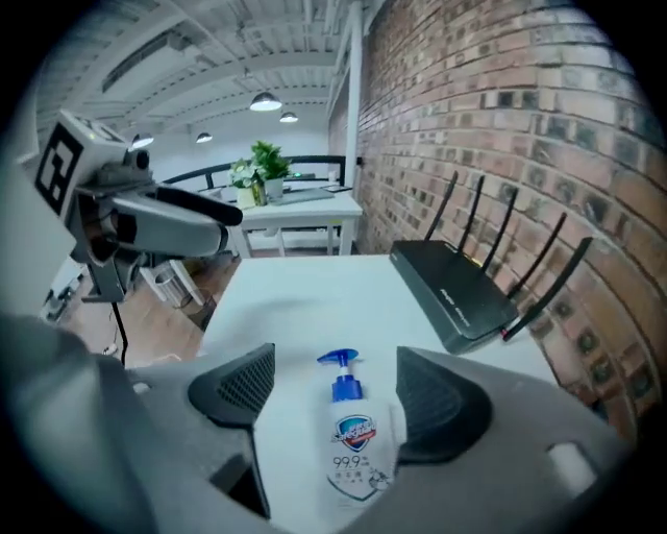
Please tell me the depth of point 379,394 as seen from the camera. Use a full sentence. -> Seen from the camera, point 379,394 lies at a depth of 14.7 cm.
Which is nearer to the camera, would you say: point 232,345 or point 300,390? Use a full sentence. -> Between point 232,345 and point 300,390, the one more in the foreground is point 300,390.
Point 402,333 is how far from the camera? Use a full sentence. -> The estimated depth of point 402,333 from the camera is 21.1 cm.
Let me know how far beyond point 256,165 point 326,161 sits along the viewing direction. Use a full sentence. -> The depth of point 326,161 exceeds that of point 256,165 by 69.0 cm.
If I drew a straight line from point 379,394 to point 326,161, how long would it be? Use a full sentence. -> Point 379,394 and point 326,161 sit about 164.0 cm from each other.
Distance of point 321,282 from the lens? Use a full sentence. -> In camera coordinates, point 321,282 has a depth of 28.9 cm.
